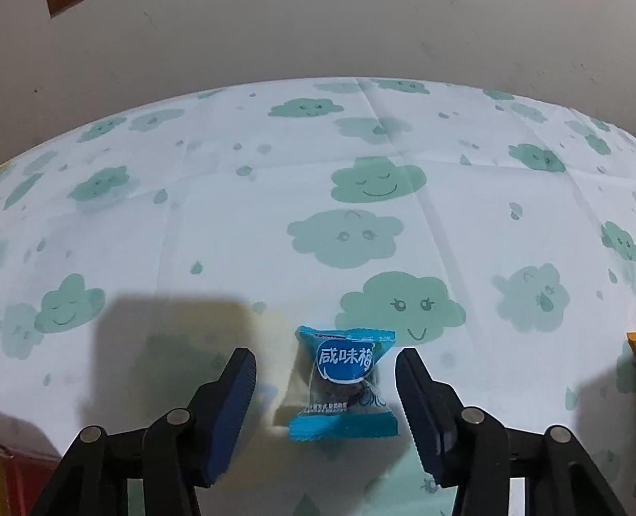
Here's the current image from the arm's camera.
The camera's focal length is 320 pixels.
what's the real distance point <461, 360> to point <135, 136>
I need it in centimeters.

33.9 centimeters

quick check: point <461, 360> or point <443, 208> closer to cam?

point <461, 360>

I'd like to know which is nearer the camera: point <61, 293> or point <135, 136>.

point <61, 293>

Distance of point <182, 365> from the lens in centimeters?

14.2 centimeters

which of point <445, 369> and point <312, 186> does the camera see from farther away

point <312, 186>

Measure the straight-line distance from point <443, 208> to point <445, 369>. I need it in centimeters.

11.0 centimeters

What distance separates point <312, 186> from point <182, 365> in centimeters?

13.9 centimeters

